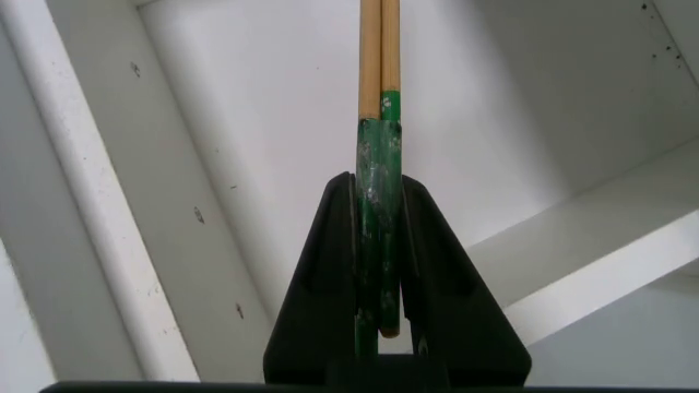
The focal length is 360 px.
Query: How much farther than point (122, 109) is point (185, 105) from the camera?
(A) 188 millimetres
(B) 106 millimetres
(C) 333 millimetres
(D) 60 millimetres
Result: (B) 106 millimetres
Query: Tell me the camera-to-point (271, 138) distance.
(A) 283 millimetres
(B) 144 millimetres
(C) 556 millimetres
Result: (A) 283 millimetres
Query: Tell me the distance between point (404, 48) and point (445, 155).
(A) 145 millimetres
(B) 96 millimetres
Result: (B) 96 millimetres
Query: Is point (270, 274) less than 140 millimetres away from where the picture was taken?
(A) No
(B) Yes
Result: (A) No
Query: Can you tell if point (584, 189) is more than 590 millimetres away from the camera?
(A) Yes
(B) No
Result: (B) No
